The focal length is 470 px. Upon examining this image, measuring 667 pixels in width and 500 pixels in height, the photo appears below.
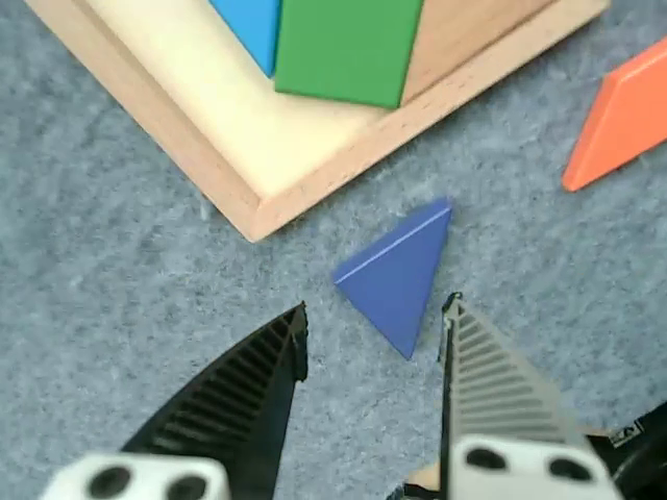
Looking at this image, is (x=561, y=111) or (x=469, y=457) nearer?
(x=469, y=457)

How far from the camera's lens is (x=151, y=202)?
0.154 m

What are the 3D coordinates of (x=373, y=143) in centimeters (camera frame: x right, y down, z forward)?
(1.1, -3.1, 13.6)

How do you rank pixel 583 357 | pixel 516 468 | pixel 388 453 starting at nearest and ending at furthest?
1. pixel 516 468
2. pixel 583 357
3. pixel 388 453

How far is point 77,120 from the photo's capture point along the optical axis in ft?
0.463

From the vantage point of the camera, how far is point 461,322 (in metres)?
0.111

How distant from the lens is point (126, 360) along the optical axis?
0.608 ft

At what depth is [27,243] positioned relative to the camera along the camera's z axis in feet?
0.525

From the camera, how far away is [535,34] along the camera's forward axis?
124 mm

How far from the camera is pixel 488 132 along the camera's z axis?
144 millimetres

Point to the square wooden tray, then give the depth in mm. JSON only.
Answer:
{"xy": [261, 199], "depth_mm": 149}

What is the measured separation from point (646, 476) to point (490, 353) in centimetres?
17.5

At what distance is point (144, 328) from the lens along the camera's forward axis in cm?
17.8

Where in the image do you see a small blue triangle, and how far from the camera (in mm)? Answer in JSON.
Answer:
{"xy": [396, 276], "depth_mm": 157}

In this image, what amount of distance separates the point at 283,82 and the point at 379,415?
14.3 centimetres

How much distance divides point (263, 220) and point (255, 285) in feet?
0.107

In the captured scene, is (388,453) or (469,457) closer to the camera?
(469,457)

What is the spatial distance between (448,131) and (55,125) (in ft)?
0.389

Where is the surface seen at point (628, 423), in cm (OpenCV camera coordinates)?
(13.1, 7.7, 21.0)
